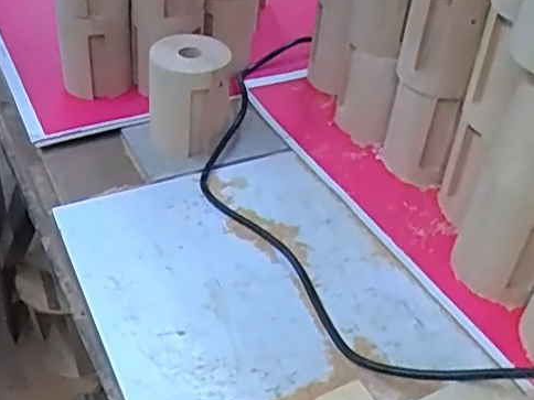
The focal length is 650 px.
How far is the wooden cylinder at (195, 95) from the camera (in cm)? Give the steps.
Edges: (188, 33), (188, 157)
Real size ≈ 12.5 cm
Apparent size = 157 - 33 = 124 px
Distance from the camera = focal length × real size / apparent size = 650 × 12.5 / 124 = 65.5 cm
